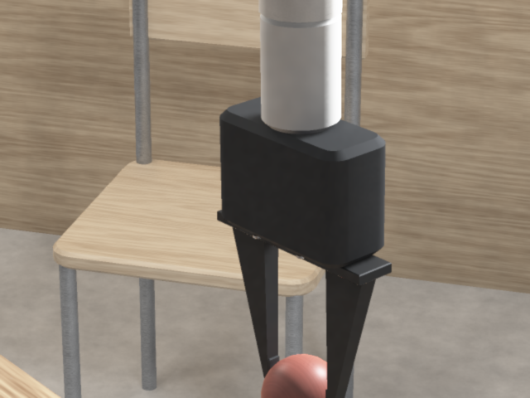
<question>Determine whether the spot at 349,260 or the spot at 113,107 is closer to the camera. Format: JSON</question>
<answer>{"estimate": "spot at 349,260"}</answer>
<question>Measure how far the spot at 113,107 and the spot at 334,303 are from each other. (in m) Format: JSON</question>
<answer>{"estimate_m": 3.06}</answer>
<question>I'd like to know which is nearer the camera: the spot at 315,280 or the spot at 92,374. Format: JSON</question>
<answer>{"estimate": "spot at 315,280"}</answer>
